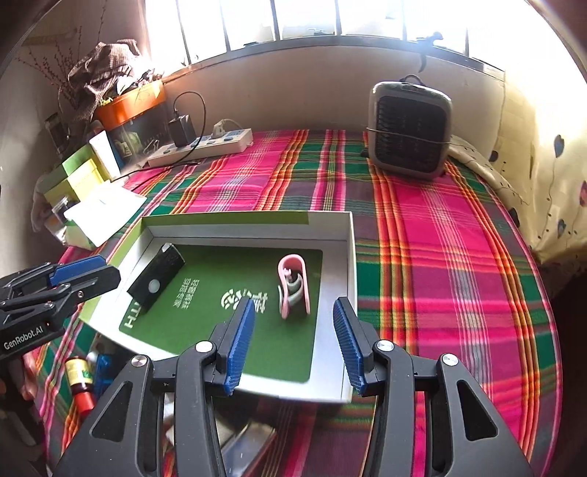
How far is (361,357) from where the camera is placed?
72 millimetres

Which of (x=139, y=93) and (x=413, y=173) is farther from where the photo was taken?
(x=139, y=93)

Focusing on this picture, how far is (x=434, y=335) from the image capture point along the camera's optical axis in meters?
0.139

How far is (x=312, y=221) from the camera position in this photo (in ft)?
0.661

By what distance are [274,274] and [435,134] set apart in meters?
0.262

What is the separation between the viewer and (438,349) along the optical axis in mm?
130

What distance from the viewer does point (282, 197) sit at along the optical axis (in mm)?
276

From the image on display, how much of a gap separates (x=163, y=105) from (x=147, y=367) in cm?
74.7

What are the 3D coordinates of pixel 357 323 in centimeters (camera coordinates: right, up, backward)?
(2.9, -3.3, -9.2)

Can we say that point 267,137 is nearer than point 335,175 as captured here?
No

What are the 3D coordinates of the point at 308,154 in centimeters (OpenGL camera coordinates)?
(2.8, 15.5, -35.9)

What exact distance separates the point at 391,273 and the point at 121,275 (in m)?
0.280

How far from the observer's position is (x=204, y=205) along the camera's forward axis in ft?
0.942

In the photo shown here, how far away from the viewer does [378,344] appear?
77 mm

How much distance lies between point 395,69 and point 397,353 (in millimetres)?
503

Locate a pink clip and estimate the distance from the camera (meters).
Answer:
(294, 286), 0.168 meters

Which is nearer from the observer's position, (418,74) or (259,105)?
(418,74)

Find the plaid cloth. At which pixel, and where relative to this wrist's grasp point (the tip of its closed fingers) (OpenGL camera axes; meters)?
(440, 239), offset (0.157, 0.045, -0.073)

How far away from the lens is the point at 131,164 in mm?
513

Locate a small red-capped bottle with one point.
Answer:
[79, 378]
